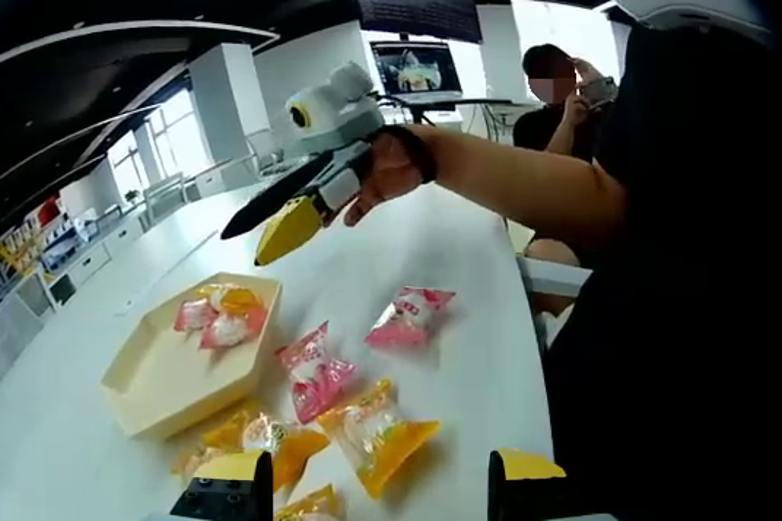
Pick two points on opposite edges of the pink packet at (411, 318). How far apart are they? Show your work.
Physical size ≈ 3.8 cm
Endpoints: (390, 304), (431, 332)
Apparent size = √((431 − 390)² + (332 − 304)²) = 50 px
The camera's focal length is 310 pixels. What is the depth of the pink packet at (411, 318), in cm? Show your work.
Depth = focal length × physical size / apparent size = 310 × 3.8 / 50 = 23.6 cm
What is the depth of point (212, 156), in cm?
351.4
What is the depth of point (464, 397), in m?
0.183
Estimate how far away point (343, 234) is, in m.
0.423
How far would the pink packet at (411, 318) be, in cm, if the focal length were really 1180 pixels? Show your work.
Depth = focal length × physical size / apparent size = 1180 × 3.8 / 50 = 89.7 cm
